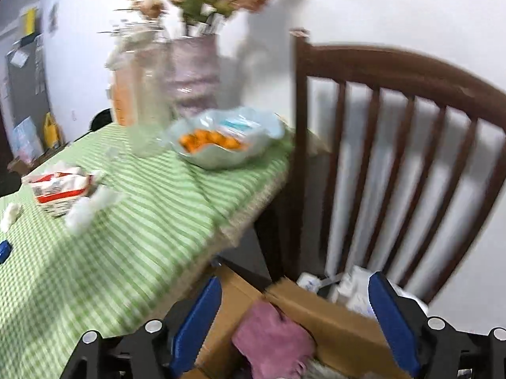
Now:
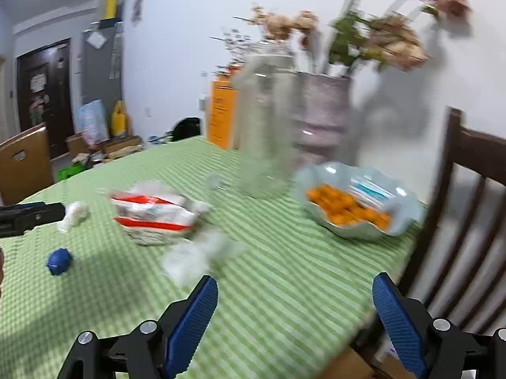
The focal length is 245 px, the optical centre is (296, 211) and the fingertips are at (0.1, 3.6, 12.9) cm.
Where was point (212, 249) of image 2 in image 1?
[98, 201]
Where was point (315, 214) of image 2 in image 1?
[185, 155]
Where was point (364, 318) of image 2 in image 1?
[217, 230]
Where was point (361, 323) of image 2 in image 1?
[210, 234]
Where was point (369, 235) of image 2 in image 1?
[232, 161]
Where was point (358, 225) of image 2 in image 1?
[207, 150]
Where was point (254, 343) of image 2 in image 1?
[120, 263]
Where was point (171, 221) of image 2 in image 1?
[71, 189]
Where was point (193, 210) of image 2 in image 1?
[87, 175]
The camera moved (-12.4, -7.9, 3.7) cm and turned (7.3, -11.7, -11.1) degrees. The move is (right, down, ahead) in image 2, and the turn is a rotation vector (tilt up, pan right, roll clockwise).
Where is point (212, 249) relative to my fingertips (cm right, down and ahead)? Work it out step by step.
In image 1: (98, 201)
Lens distortion: too large to triangulate
Depth ≈ 31.1 cm
Right of the camera ≈ -11.3 cm
Down from the camera ≈ 5.1 cm
Offset = (right, down, depth) - fingertips = (-11.3, 5.1, 31.1) - (0.1, 3.6, 12.9) = (-11.4, 1.5, 18.2) cm
Would the fingertips close on that exact spot? no
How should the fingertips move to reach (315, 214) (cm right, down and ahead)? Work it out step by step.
In image 1: (185, 155)
Lens distortion: too large to triangulate
Depth ≈ 35.9 cm
Right of the camera = (x - centre x) * depth / focal length = (315 - 296) * 35.9 / 245 = 2.8 cm
Down from the camera = (y - centre y) * depth / focal length = (214 - 211) * 35.9 / 245 = 0.4 cm
Offset = (right, down, depth) - fingertips = (2.8, 0.4, 35.9) - (0.1, 3.6, 12.9) = (2.7, -3.2, 23.0) cm
Would the fingertips close on that exact spot? no
